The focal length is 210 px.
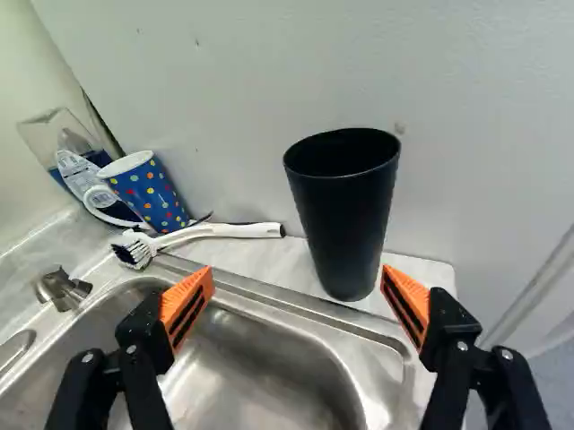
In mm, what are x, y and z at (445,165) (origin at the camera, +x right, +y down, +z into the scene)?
(138, -54, 196)

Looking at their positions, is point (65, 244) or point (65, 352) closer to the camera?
point (65, 352)

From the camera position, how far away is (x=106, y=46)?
27.0cm

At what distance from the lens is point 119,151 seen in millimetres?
451

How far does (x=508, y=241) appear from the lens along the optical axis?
0.215 metres

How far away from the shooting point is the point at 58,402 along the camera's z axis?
80mm

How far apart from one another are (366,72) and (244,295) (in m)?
0.274

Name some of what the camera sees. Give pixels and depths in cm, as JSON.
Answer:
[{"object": "white-handled brush", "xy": [220, 232], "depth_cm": 36.7}, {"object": "tall black cup", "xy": [341, 216], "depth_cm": 15.7}, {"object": "white wall", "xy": [484, 116], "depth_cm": 16.2}]

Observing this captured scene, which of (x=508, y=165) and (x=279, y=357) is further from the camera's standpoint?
(x=279, y=357)

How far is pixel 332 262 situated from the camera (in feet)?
0.660

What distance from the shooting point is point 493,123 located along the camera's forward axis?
162 millimetres

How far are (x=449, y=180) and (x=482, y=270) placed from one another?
129 millimetres

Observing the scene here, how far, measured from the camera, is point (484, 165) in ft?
0.599

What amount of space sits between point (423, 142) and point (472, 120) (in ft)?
0.118

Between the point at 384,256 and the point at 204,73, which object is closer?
the point at 204,73

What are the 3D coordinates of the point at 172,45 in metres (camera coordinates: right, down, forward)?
(-0.136, -0.198, 0.232)

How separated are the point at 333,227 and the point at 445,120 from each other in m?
0.129

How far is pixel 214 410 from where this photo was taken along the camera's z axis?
1.168ft
